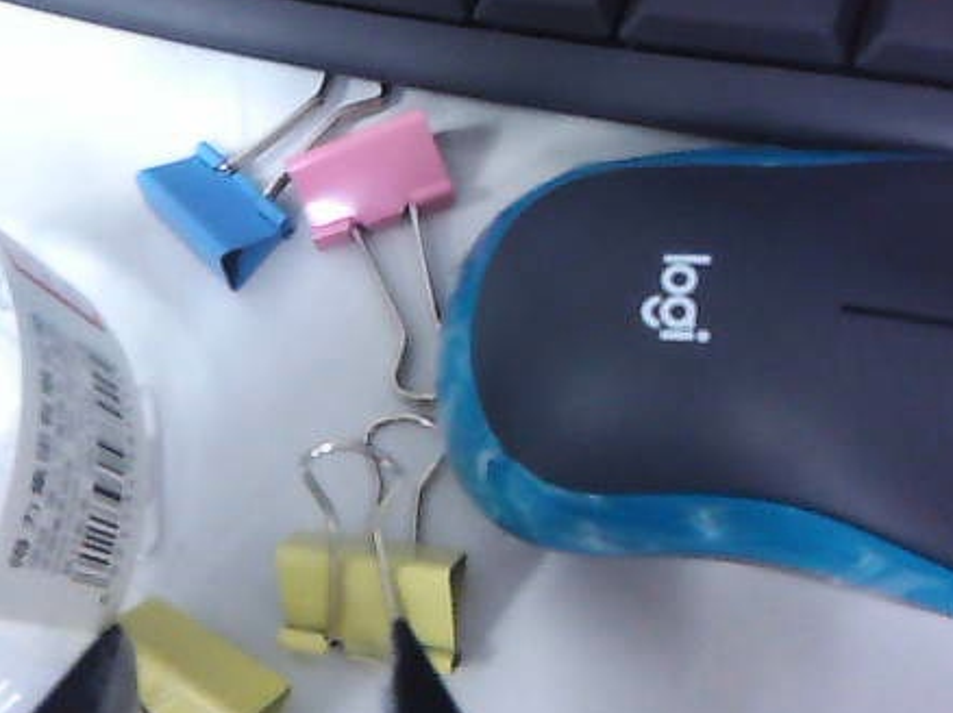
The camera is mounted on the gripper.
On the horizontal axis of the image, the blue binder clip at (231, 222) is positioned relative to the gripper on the left.
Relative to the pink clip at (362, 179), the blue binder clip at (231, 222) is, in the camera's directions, 0.023 metres to the left, 0.007 metres down and 0.002 metres forward.
